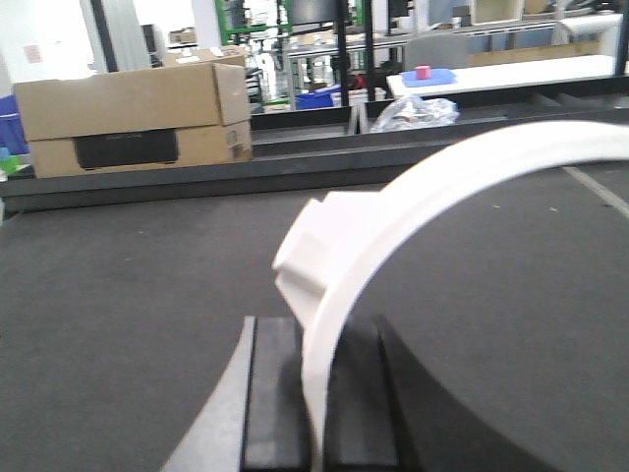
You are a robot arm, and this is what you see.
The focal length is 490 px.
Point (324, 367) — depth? 87 mm
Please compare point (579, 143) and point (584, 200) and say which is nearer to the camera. point (579, 143)
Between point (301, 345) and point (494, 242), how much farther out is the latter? 679 mm
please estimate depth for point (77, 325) 698 mm
